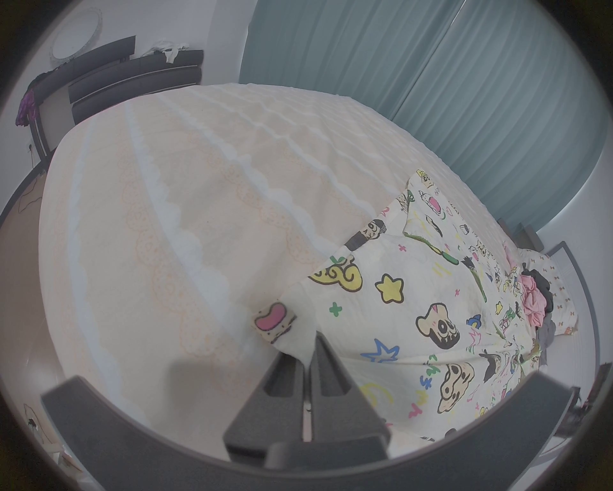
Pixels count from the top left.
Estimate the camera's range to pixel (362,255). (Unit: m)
about 0.118 metres
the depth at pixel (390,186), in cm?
about 21.2 centimetres
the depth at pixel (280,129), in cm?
about 21.4 centimetres
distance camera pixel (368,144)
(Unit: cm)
about 30.5 centimetres
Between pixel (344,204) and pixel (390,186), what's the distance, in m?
about 0.108 metres
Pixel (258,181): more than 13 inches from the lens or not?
no
